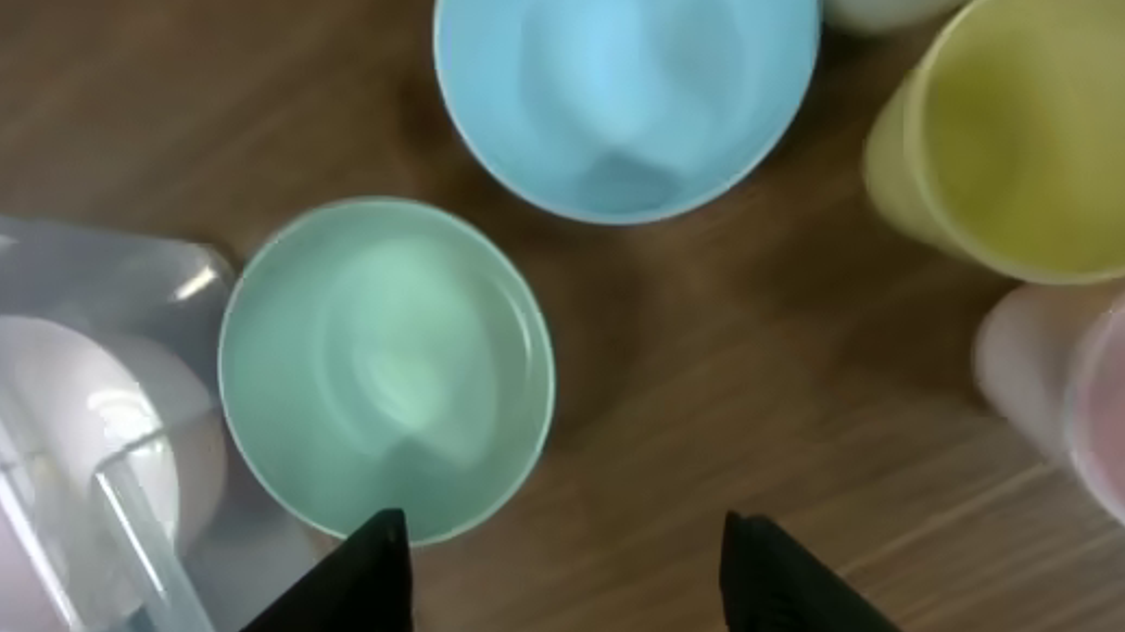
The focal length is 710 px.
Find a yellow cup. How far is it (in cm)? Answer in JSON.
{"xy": [1080, 103], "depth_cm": 21.4}
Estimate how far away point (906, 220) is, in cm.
23.0
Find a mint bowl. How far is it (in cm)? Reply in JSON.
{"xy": [385, 374], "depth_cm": 28.0}
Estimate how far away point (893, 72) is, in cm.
25.4
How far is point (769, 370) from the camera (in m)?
0.267
